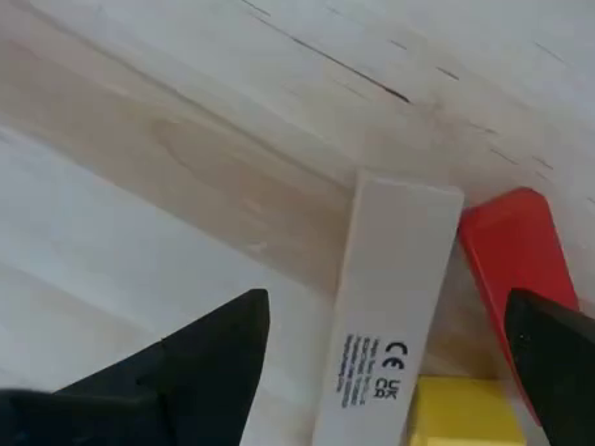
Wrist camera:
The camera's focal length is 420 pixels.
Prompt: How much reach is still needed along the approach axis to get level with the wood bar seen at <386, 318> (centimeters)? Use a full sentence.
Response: In the pointing direction, the distance still to close between the jaws and the wood bar seen at <386, 318> is 1.6 cm.

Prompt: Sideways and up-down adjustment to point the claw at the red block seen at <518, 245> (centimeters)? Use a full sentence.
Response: In the plane at right angles to the fingers, the tool must move to align with the red block seen at <518, 245> by 3.8 cm right and 1.1 cm up.

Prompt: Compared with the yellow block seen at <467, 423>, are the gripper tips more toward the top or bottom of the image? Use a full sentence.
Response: The gripper tips are nearer the top of the image than the yellow block seen at <467, 423>.

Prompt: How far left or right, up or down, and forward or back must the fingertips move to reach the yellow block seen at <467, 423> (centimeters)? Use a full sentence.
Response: Seen from the gripper's frame, the fingertips reach the yellow block seen at <467, 423> by moving 2.8 cm right, 4.8 cm down and 1.0 cm forward.

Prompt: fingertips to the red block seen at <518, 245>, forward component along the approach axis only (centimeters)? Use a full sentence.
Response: Moving straight along its axis, the tool tip reaches the level of the red block seen at <518, 245> after 1.6 cm.

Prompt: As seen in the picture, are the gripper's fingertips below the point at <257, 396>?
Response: No.

